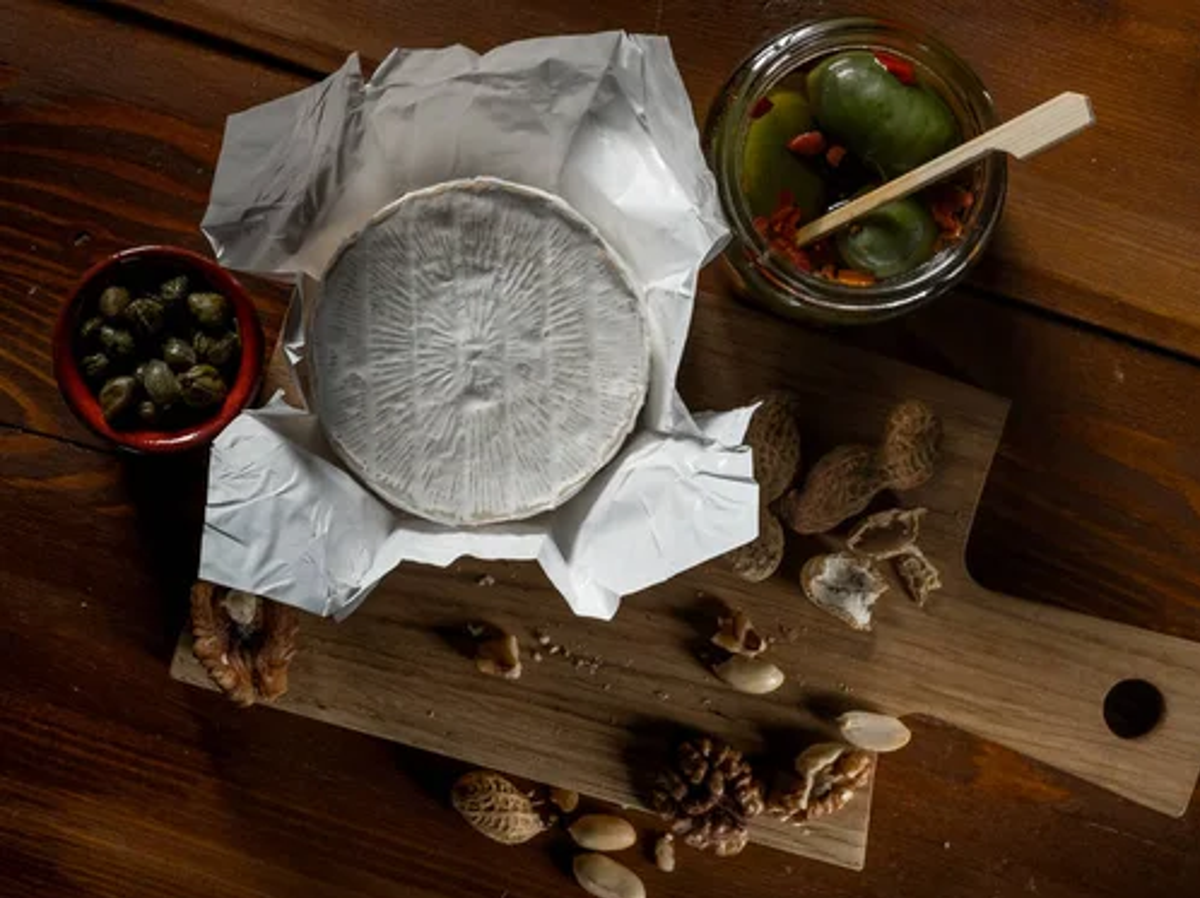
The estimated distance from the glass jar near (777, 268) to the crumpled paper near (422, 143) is 11.3 cm.
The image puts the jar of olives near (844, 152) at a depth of 67.3 cm.
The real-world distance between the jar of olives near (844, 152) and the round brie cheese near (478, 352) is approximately 13.5 cm.
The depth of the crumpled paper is 64.5 cm.
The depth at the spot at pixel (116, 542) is 74.1 cm.
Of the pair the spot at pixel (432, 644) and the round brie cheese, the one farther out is the spot at pixel (432, 644).
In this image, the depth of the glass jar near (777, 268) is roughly 66.1 cm.
